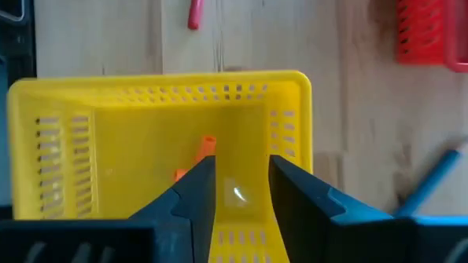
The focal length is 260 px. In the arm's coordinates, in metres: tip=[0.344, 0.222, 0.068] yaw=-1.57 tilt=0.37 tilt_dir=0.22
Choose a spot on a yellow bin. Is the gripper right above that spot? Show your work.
Yellow bin: pixel (107, 132)
Spot straight below the gripper: (245, 148)
Error right in the image ≈ -0.099 m
Error up in the image ≈ 0.011 m
Image right, in the arm's axes = (cos(yaw), sin(yaw)) = (cos(-1.57), sin(-1.57)) = (0.001, -1.000)
Image up, in the arm's axes = (-sin(yaw), cos(yaw)) = (1.000, 0.001)
Move = error right × image right + error up × image up = -0.099 × (0.001, -1.000) + 0.011 × (1.000, 0.001) = (0.011, 0.099) m
New position = tip + move = (0.344, 0.222) + (0.011, 0.099) = (0.355, 0.321) m
Distance to move = √(0.011² + 0.099²) = 0.100 m
Lined up (within 0.02 m)? 0.100 ≥ 0.02, so no
